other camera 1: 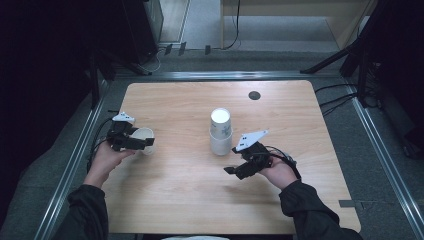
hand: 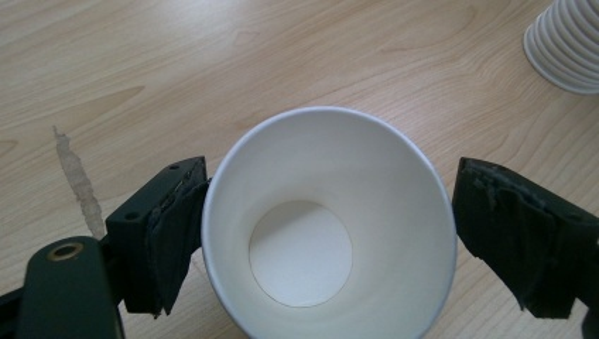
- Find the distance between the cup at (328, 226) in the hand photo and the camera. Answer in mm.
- about 144 millimetres
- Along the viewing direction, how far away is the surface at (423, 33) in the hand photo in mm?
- about 226 millimetres
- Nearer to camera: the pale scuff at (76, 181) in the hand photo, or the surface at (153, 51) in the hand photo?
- the pale scuff at (76, 181) in the hand photo
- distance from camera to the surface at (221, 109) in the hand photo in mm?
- about 184 millimetres
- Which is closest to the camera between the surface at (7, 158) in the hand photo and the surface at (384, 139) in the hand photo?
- the surface at (384, 139) in the hand photo
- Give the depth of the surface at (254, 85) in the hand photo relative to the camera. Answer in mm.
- about 193 millimetres
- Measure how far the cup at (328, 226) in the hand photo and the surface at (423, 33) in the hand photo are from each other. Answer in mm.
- about 171 millimetres
